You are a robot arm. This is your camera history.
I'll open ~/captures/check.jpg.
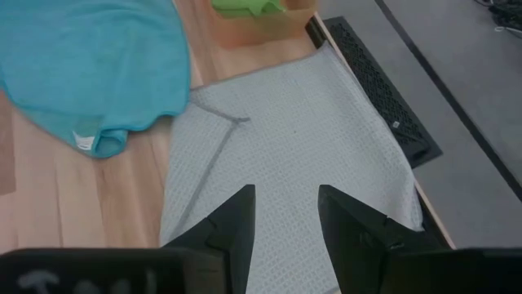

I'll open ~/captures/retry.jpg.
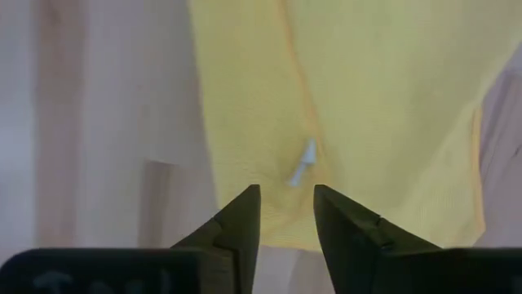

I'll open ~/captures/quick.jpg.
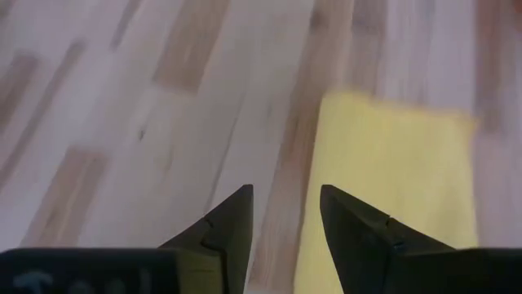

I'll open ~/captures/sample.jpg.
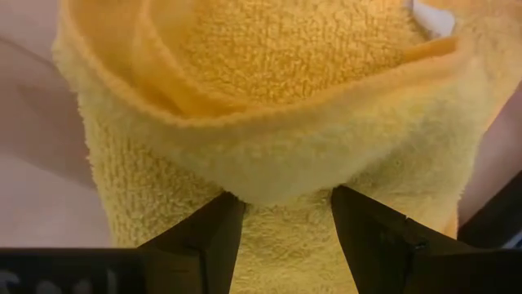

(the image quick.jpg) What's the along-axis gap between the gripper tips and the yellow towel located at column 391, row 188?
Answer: 4.2 inches
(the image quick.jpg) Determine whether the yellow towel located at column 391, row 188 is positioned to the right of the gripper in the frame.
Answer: Yes
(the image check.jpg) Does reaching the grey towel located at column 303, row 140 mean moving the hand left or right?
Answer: Right
